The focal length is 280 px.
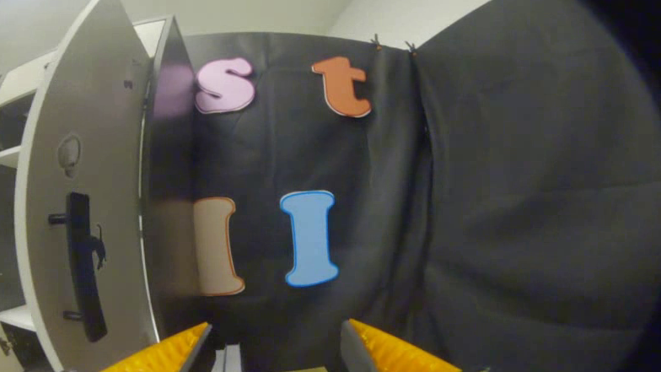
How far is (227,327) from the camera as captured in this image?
66.5cm

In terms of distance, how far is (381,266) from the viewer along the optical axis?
0.816m

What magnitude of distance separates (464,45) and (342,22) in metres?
1.368

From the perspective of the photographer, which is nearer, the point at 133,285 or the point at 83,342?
the point at 83,342

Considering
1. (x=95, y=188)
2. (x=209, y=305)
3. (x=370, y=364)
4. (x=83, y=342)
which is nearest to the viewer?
(x=370, y=364)

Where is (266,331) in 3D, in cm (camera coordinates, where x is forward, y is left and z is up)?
(70.2, 18.1, -50.5)

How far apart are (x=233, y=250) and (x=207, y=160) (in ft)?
0.995

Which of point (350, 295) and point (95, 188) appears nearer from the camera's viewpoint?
point (95, 188)

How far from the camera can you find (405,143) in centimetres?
90.0

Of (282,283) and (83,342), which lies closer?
(83,342)

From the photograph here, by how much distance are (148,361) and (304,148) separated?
76.8 cm

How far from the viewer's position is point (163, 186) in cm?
43.3

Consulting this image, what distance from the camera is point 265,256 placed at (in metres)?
0.733

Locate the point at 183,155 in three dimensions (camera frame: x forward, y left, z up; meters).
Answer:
(0.591, 0.356, 0.094)

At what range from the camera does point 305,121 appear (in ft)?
2.702

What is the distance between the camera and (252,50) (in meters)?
0.817

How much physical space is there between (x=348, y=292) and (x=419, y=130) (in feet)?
2.220

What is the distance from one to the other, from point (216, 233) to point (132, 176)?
1.314ft

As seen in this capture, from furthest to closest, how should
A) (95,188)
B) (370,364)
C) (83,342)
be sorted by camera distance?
(95,188), (83,342), (370,364)

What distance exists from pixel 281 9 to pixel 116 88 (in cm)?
191.5

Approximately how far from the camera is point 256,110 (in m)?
0.782

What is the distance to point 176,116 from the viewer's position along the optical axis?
1.723 ft

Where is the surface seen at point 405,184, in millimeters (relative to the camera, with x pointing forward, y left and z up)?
(873, -251, 10)
